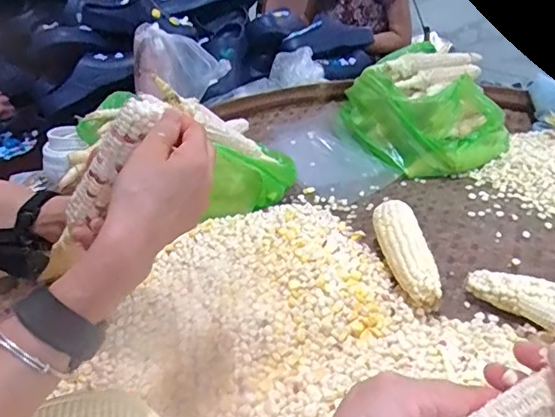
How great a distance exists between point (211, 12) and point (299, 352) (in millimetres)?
1092

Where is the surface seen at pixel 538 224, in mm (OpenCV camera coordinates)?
(361, 22, 720)

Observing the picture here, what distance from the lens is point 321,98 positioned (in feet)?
3.771

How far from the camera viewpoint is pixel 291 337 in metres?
0.514

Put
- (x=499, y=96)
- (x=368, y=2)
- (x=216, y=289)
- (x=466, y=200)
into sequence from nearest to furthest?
1. (x=216, y=289)
2. (x=466, y=200)
3. (x=499, y=96)
4. (x=368, y=2)

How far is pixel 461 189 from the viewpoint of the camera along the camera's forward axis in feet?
2.774

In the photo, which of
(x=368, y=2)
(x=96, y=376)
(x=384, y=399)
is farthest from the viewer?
(x=368, y=2)

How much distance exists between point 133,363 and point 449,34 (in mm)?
2580

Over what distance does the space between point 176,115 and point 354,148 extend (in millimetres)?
640

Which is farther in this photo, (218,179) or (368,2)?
(368,2)

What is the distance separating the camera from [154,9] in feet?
3.895

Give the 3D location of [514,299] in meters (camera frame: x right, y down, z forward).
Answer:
(0.247, 0.095, 0.541)

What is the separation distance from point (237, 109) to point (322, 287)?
61.7 centimetres

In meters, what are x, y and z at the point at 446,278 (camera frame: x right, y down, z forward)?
(0.202, 0.083, 0.619)

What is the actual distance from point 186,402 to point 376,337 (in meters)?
0.192

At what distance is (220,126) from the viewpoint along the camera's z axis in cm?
74.9

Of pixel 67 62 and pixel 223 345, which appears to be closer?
pixel 223 345

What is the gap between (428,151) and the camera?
36.02 inches

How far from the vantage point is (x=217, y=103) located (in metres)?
1.065

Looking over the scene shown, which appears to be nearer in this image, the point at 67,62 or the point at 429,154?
the point at 429,154

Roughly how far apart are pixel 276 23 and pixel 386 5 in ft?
1.799

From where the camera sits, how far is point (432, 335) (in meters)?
0.515

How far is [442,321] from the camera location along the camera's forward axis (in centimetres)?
54.5
